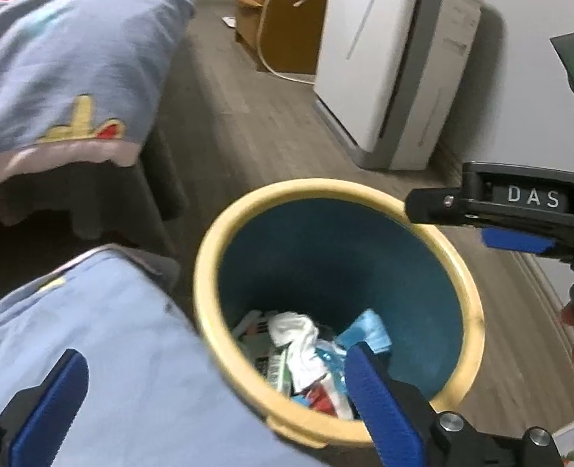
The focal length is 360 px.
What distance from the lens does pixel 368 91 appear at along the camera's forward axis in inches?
32.03

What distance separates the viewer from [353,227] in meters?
0.396

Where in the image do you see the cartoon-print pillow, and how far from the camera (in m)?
(114,451), 0.182 m

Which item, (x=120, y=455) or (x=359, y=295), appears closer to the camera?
(x=120, y=455)

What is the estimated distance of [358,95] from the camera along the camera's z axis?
85.4cm

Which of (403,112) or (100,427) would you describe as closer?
(100,427)

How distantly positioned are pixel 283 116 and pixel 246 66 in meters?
0.447

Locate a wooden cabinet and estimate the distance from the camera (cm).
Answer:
(275, 8), 110.0 cm

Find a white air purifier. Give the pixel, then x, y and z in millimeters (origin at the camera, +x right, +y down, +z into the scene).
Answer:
[390, 59], at (246, -384, 705)

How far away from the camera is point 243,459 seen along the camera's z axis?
0.650ft

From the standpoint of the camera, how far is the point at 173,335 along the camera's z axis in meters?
0.250

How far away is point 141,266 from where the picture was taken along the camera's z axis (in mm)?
355

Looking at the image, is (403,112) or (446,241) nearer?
(446,241)

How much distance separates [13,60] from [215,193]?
0.519 meters

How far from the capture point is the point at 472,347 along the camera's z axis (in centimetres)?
26.4

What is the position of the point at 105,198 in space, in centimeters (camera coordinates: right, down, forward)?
(-23.5, -5.0, 42.0)

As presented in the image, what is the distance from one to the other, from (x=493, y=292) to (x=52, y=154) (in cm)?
82.2

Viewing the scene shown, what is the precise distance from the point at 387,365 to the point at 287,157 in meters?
0.598

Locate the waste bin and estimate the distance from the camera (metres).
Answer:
[471,312], 0.291 metres

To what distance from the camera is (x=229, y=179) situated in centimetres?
77.7

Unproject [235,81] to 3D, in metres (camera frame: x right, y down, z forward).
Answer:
(-0.165, -0.551, 1.189)
